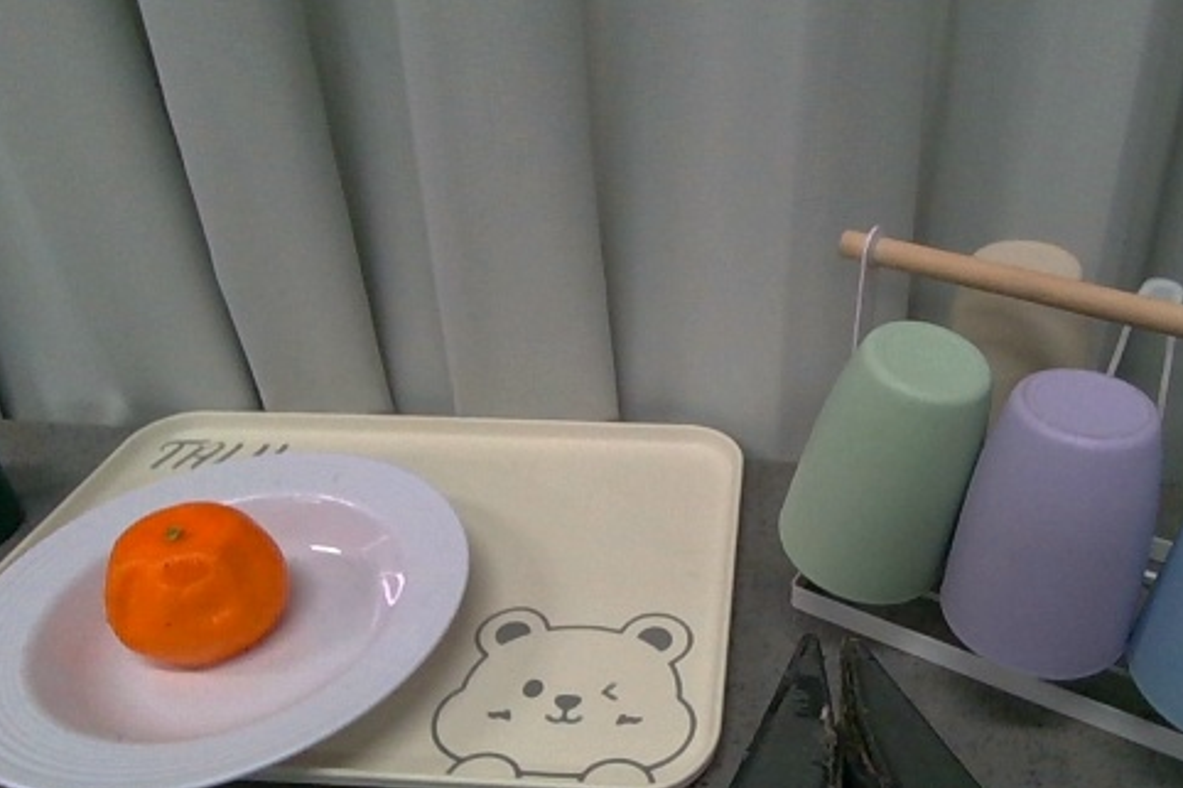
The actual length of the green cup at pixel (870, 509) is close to 121 mm.
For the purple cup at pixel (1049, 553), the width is 67 mm.
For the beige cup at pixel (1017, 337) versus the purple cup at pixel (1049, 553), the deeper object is the beige cup.
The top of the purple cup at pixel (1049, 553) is 163 mm above the tabletop.
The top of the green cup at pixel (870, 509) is 164 mm above the tabletop.
